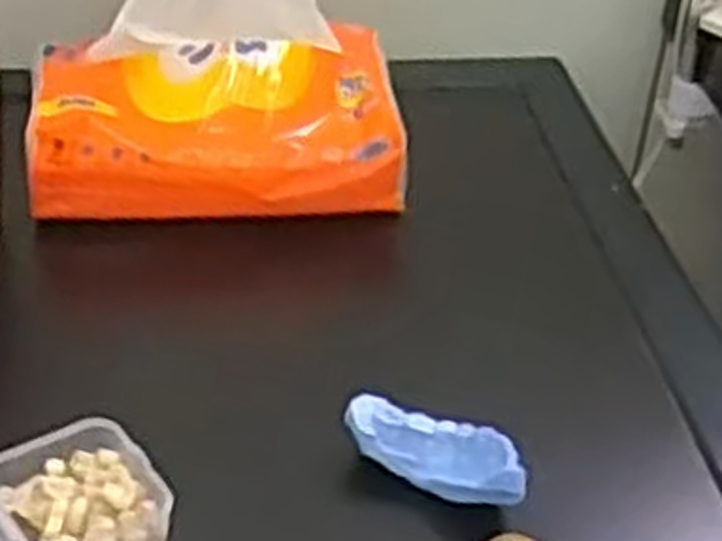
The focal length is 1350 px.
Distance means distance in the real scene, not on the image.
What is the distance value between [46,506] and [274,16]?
25.6cm

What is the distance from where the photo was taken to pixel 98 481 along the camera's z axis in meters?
0.48

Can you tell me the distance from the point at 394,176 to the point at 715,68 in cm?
19.8

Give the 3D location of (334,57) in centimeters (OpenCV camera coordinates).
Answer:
(-1.3, -9.8, 63.2)

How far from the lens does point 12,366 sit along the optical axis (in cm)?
64.4

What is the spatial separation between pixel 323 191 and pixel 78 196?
0.11 m

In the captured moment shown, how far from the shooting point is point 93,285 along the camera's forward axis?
0.66 metres

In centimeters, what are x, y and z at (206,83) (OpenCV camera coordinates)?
(-7.0, -8.4, 61.0)

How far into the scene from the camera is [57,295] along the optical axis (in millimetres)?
647

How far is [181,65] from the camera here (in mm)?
607

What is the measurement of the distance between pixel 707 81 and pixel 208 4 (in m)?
0.27

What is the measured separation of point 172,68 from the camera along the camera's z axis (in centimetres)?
60.6

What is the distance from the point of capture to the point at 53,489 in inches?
18.64

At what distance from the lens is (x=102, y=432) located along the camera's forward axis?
0.48m

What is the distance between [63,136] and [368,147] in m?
0.14

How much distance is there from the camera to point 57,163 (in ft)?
1.97

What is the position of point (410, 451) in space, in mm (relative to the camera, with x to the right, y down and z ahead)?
(18, 66, 495)
